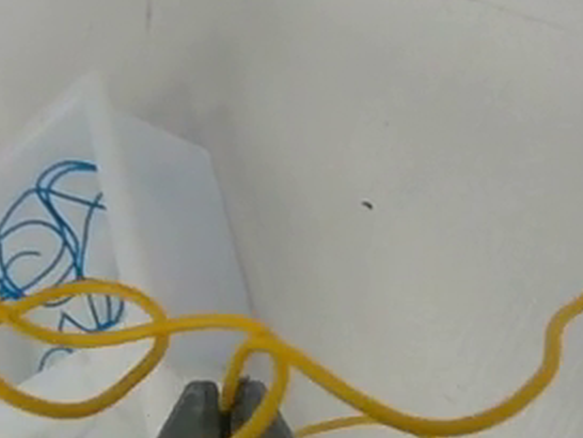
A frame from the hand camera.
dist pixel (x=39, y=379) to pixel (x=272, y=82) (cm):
16.8
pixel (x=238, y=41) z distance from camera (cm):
44.0
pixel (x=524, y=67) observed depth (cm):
34.1
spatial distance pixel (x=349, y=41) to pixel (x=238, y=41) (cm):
6.7
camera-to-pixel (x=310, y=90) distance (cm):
40.4
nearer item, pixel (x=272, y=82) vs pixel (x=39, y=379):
pixel (x=39, y=379)
